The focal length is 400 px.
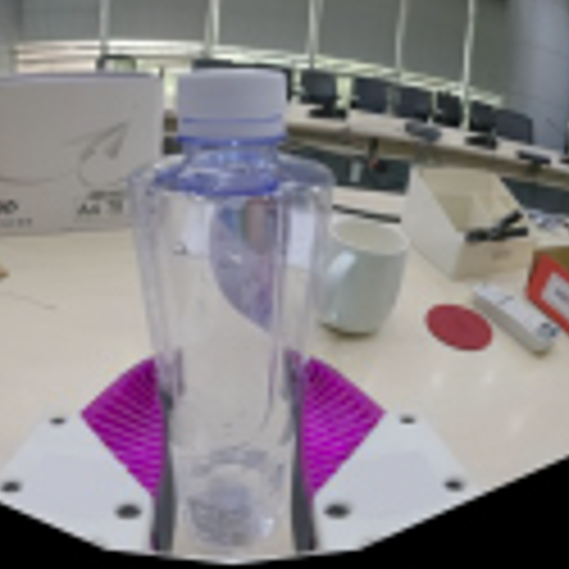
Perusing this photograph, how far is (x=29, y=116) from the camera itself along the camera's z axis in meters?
0.388

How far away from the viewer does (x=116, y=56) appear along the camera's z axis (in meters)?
3.765

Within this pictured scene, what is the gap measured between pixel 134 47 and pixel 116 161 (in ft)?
15.641

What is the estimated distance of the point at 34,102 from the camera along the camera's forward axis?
0.382 metres

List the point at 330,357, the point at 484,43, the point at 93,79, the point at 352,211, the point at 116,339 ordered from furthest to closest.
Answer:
the point at 484,43
the point at 352,211
the point at 93,79
the point at 330,357
the point at 116,339

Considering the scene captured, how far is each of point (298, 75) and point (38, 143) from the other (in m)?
4.893

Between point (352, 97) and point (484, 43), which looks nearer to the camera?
point (352, 97)

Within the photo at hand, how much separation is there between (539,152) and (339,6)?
3.641 metres

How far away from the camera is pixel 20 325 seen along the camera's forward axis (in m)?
0.325

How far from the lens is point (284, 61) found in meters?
4.638

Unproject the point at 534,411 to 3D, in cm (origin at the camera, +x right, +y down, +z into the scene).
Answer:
(25.1, 14.1, 31.9)

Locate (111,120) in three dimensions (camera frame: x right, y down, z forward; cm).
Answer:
(-22.4, -20.7, 44.9)

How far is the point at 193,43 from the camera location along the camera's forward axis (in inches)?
165.58

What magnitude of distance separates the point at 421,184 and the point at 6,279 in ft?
1.945

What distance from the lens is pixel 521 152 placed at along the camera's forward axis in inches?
75.79

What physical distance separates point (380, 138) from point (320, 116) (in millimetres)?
348

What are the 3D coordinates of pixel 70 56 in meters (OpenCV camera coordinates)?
(-2.676, -2.777, 3.861)

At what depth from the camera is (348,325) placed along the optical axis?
39.2 centimetres

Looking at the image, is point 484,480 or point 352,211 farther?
point 352,211

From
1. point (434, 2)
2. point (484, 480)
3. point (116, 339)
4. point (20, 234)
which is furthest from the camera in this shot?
point (434, 2)

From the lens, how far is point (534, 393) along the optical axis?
1.124 ft

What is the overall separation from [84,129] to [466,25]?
663.6cm

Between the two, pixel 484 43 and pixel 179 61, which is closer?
pixel 179 61
